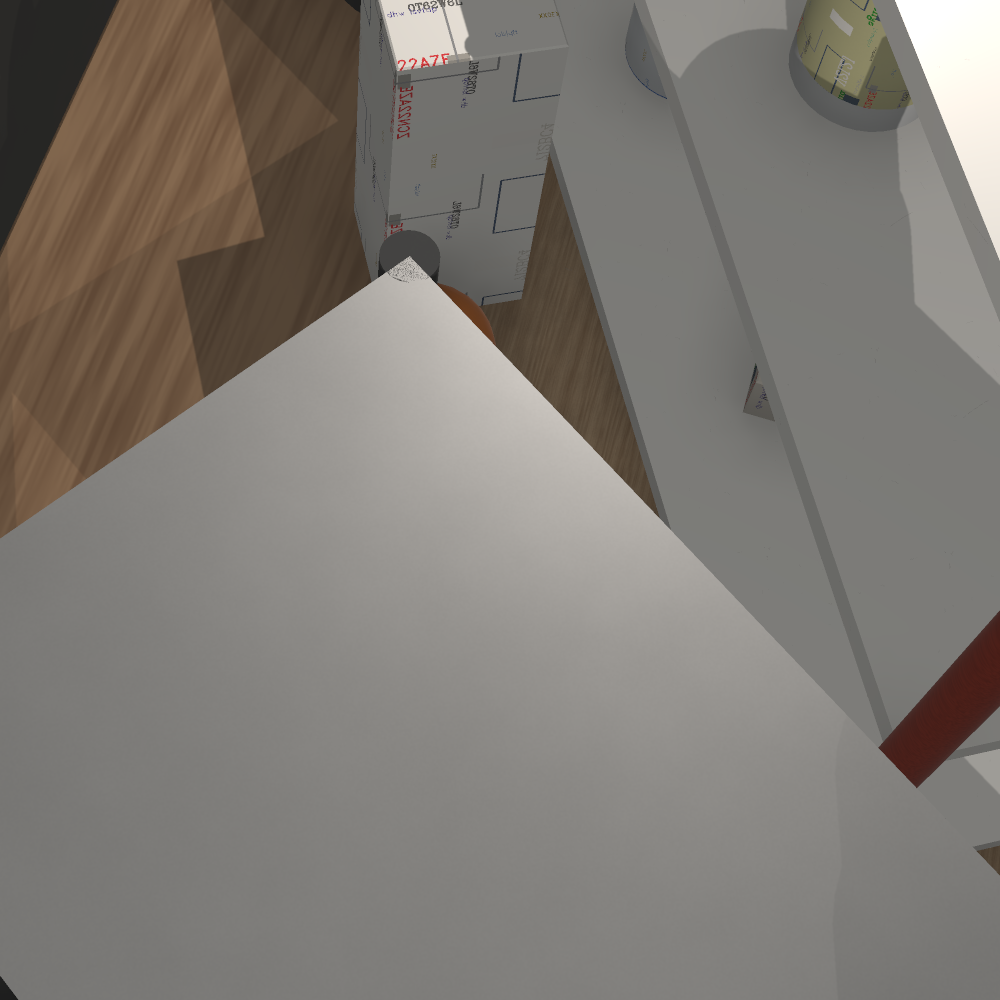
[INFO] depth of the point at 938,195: 761 millimeters
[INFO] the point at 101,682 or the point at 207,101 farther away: the point at 207,101
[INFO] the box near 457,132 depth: 816 millimeters
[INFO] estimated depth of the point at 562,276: 969 millimeters
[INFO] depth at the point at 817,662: 880 millimeters
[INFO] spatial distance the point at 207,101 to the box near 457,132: 230 millimeters
